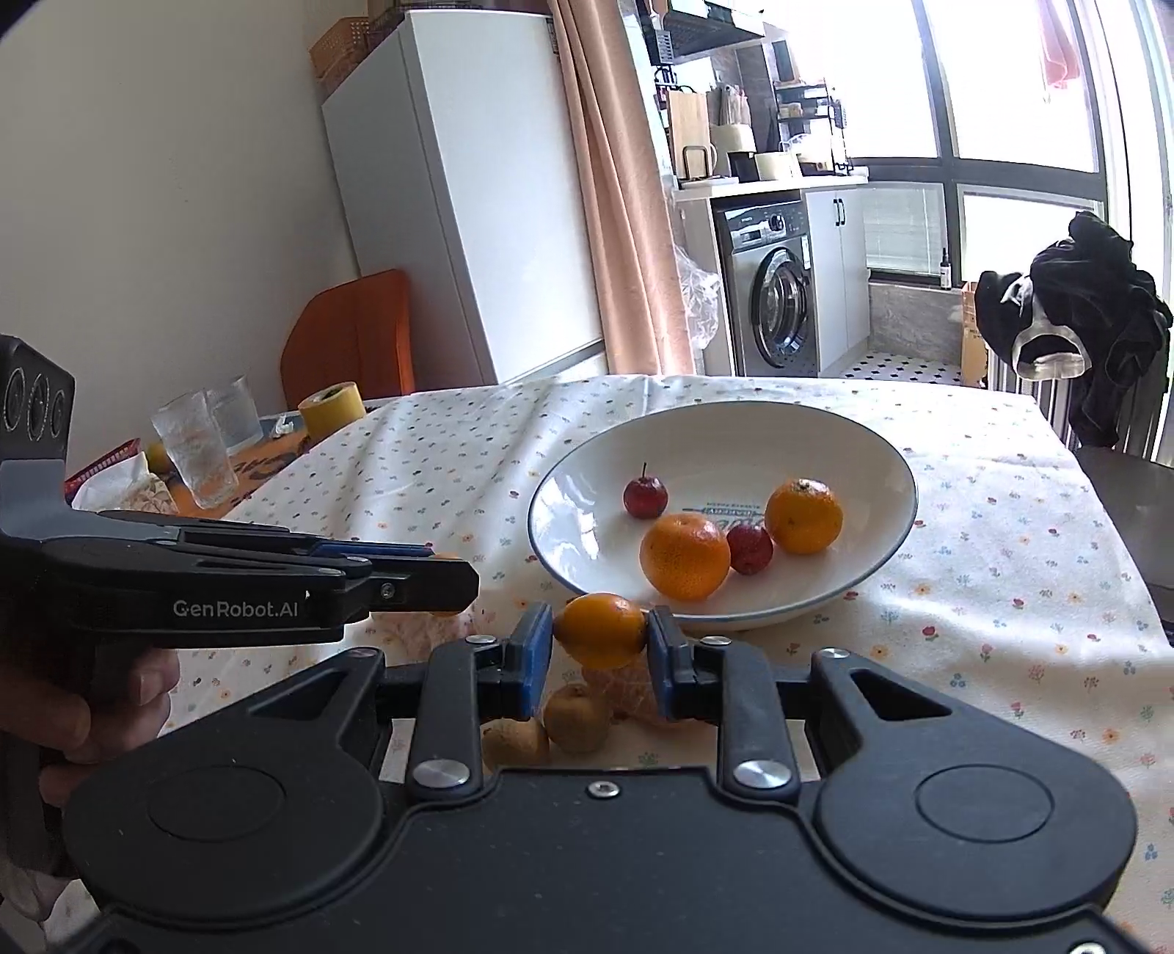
The small red fruit at pixel column 752, row 548 — depth (inches)? Don't use digits. Answer: ten inches
the orange at pixel column 682, row 548 broader than 3 inches Answer: nope
How far back from the lens is the white refrigerator at pixel column 450, row 127 (inches)? Don't use digits. Answer: thirty-five inches
